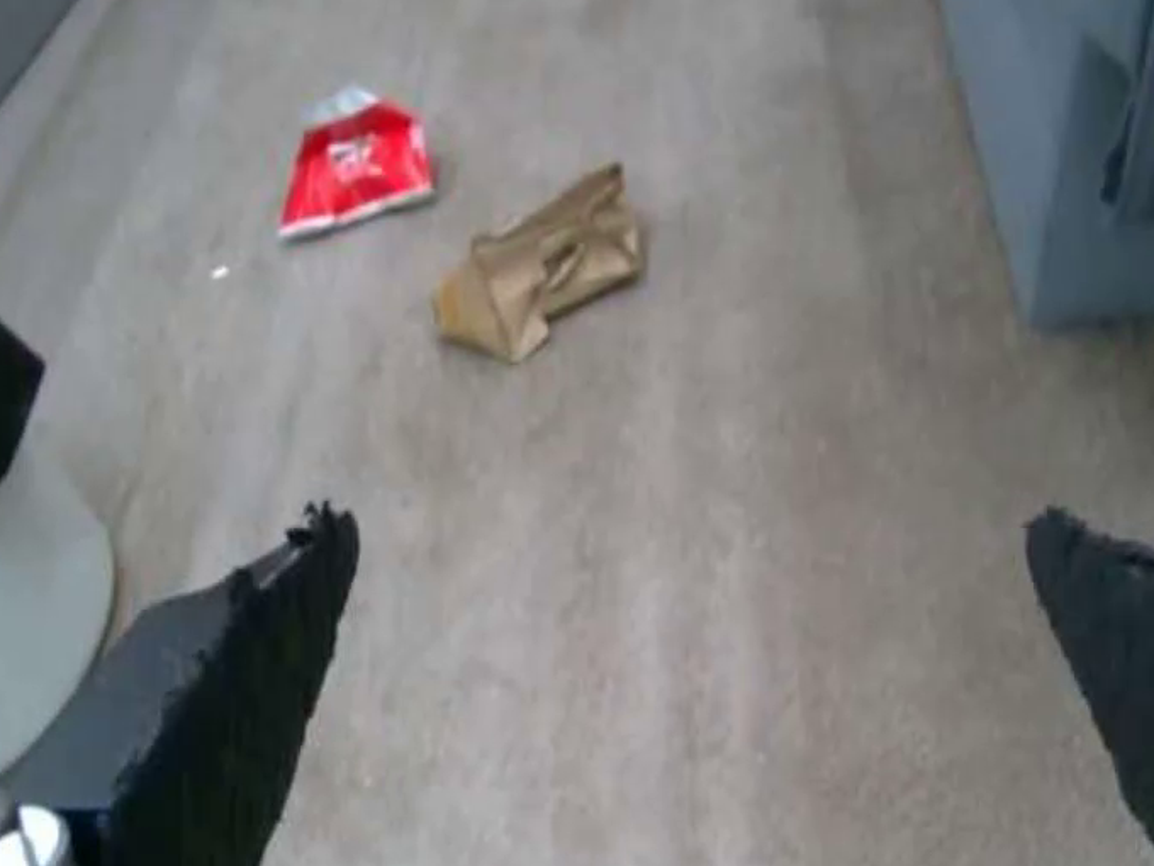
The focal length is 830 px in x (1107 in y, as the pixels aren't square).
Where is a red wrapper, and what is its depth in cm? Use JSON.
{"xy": [358, 160], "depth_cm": 80.8}
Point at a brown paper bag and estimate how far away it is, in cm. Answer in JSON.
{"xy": [543, 264], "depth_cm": 67.7}
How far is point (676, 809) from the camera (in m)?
0.48
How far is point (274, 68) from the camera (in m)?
1.01
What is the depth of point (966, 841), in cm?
43.7
